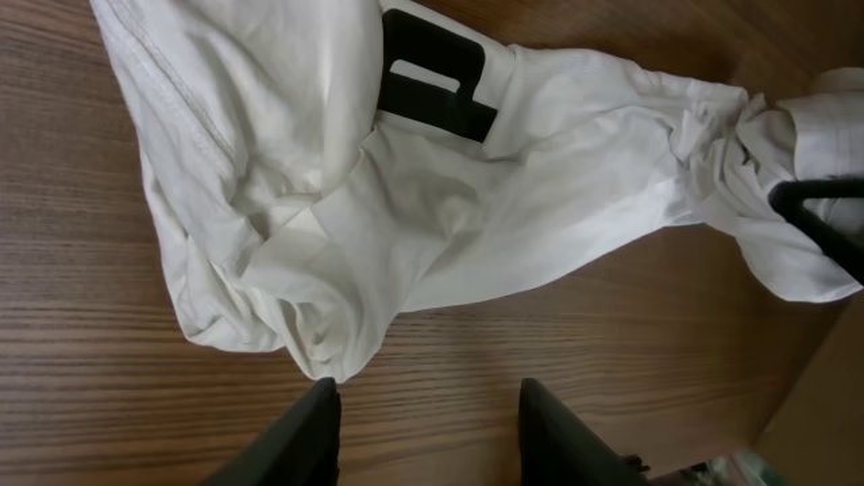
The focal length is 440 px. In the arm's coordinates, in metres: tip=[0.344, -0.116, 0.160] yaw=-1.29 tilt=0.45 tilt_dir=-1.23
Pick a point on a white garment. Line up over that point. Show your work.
White garment: at (343, 216)
Where the gripper would land: (302, 201)
Gap right in the image: about 0.020 m
Gap up in the image: about -0.011 m
Image right, in the arm's axes = (cos(yaw), sin(yaw)) = (cos(-1.29), sin(-1.29)) = (0.277, -0.961)
Image up, in the arm's axes = (-sin(yaw), cos(yaw)) = (0.961, 0.277)
Move = gap right * image right + gap up * image up = 0.020 * (0.277, -0.961) + (-0.011) * (0.961, 0.277) = (-0.005, -0.022) m
Target = tip + move = (0.344, -0.116) + (-0.005, -0.022) = (0.339, -0.138) m
Length of the move = sqrt((-0.005)^2 + (-0.022)^2) = 0.023 m
Lined up already (within 0.02 m)? 0.023 >= 0.02, so no
